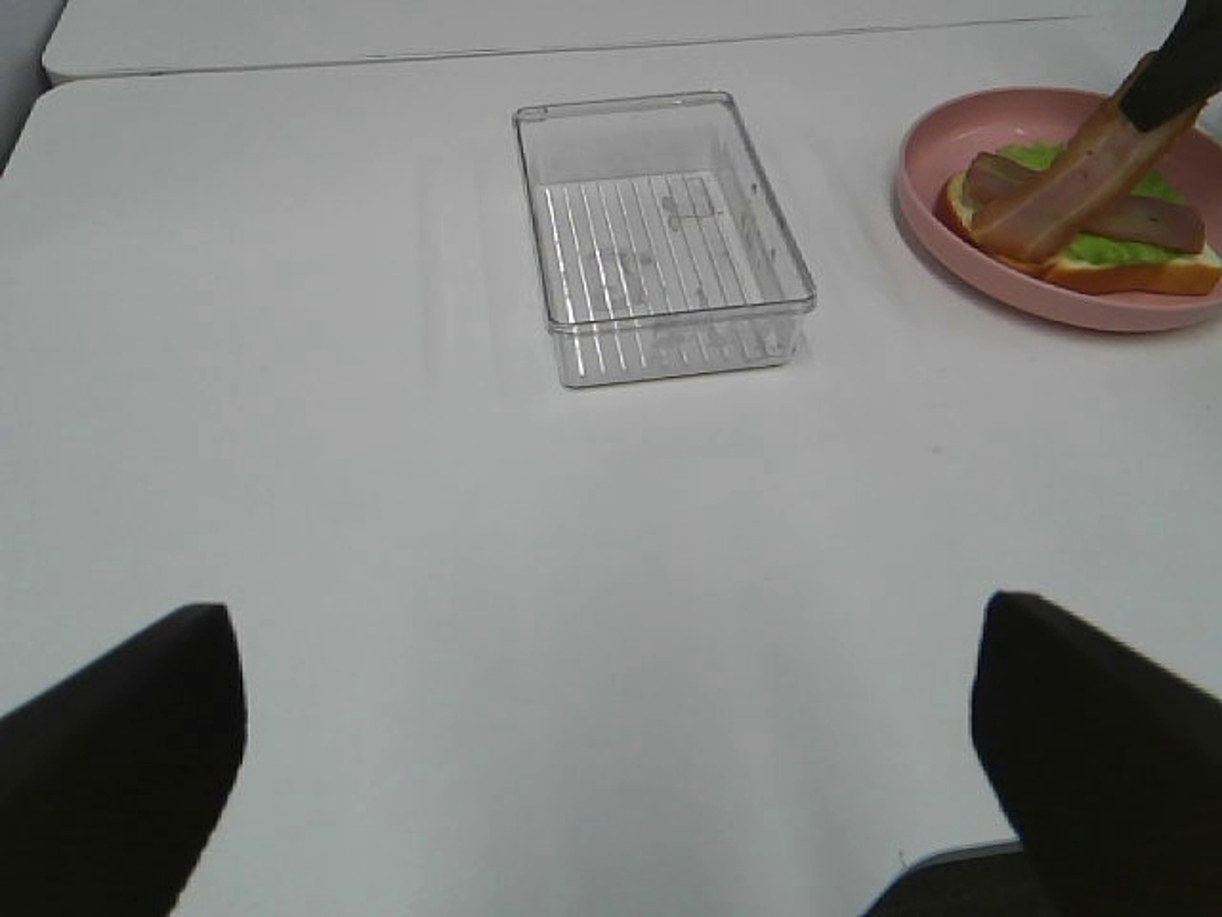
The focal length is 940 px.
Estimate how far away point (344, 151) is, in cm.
61.2
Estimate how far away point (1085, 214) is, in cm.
49.8
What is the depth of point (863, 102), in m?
0.658
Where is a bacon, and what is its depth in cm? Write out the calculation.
Pixel: (1110, 153)
Opposite edges: (1068, 147), (1114, 200)
Apparent size = √((1114 - 1068)² + (200 - 147)²) = 70 px
Real size ≈ 3.6 cm
Depth = focal length × real size / apparent size = 940 × 3.6 / 70 = 48.3 cm
